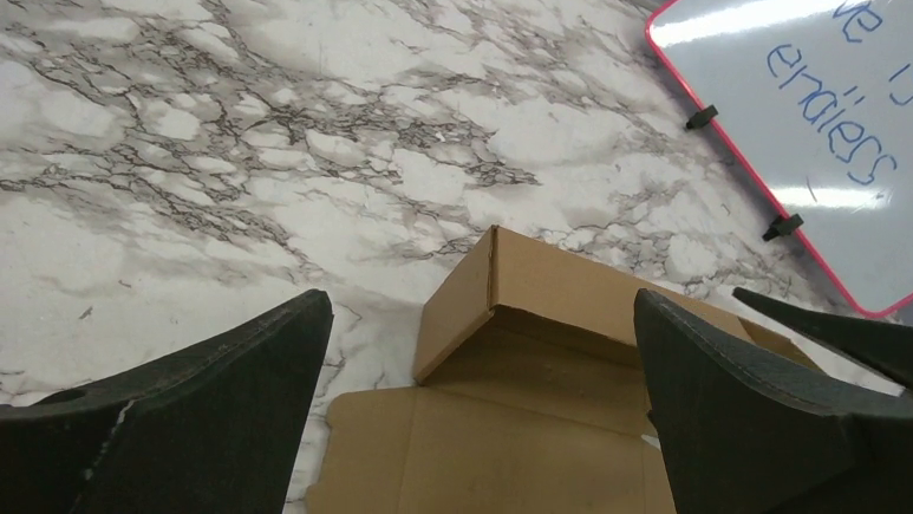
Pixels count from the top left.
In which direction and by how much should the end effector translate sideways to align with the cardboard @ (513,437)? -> 1.2 cm right
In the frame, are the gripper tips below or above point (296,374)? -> above
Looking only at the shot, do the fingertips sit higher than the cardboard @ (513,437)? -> yes
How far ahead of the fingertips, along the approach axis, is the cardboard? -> roughly 2.6 cm
